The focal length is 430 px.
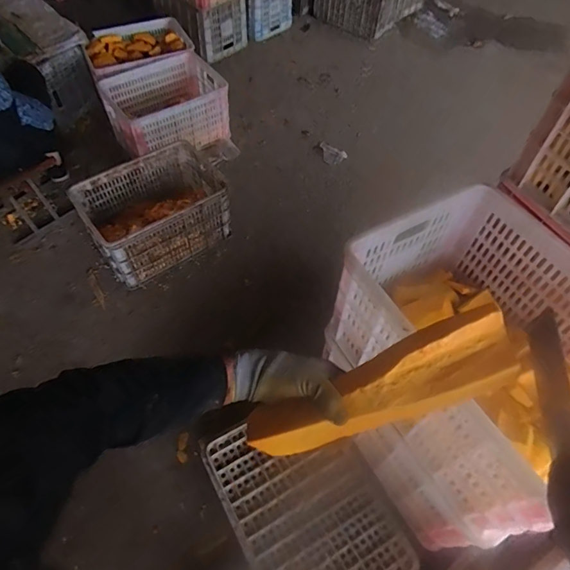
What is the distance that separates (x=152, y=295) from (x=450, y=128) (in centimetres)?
167.2

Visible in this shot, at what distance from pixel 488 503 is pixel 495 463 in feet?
0.337

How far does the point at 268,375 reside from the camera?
464 millimetres

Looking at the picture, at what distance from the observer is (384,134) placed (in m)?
2.103

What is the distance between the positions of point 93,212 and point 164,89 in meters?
0.806

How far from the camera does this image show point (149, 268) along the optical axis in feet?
5.093

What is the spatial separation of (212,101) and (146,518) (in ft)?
5.348

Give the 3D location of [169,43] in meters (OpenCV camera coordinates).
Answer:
(-0.587, -1.230, 2.169)

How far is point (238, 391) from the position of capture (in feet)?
1.548

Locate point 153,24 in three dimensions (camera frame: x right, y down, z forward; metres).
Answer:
(-0.660, -1.305, 2.131)

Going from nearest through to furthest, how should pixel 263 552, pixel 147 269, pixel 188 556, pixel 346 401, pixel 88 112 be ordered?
pixel 346 401
pixel 263 552
pixel 188 556
pixel 147 269
pixel 88 112

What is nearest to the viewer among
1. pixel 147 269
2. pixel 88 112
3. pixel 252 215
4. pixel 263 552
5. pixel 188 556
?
pixel 263 552

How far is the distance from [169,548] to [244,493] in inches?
13.67

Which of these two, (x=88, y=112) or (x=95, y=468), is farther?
(x=88, y=112)

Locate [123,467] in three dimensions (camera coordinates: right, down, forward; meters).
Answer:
(-0.483, 0.546, 1.275)

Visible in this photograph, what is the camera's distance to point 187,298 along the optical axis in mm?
1748

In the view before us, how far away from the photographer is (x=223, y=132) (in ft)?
6.681

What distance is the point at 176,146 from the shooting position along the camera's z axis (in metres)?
1.658

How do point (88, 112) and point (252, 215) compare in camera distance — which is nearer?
point (252, 215)

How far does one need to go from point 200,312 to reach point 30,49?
3.981 ft

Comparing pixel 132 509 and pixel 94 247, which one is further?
pixel 94 247

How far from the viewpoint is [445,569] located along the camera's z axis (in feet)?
3.112

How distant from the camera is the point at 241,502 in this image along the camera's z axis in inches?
39.71
